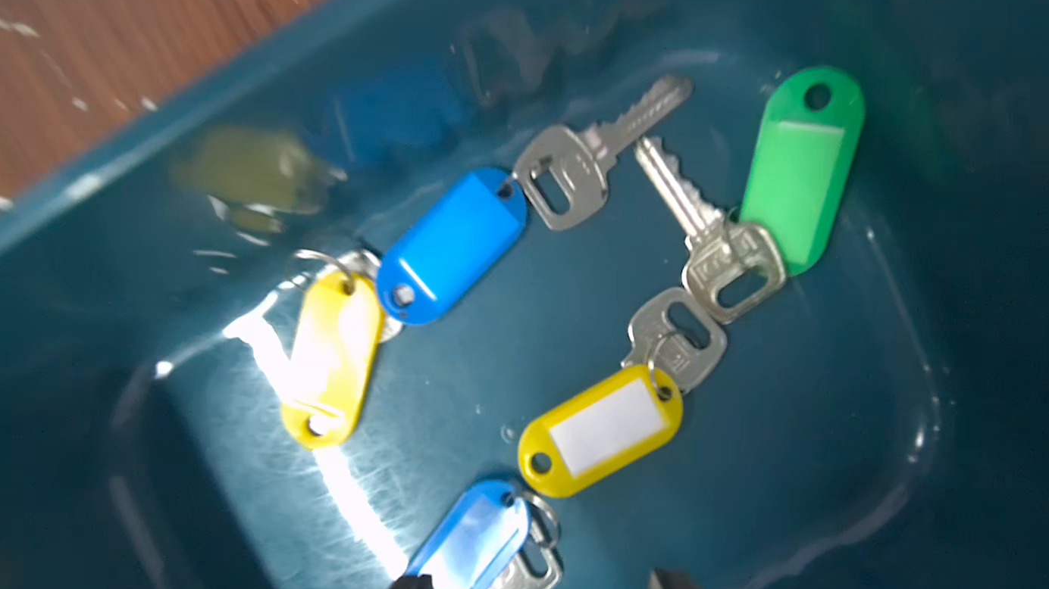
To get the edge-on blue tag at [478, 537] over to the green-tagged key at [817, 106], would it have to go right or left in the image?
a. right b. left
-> a
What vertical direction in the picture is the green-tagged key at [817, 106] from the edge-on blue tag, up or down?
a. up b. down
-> a
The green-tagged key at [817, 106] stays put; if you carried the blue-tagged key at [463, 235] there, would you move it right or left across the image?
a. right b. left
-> a
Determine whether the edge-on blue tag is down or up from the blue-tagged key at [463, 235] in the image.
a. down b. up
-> a
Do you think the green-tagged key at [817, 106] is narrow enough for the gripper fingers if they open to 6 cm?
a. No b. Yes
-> b
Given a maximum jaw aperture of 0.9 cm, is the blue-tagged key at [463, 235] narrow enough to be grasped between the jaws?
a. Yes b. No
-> b
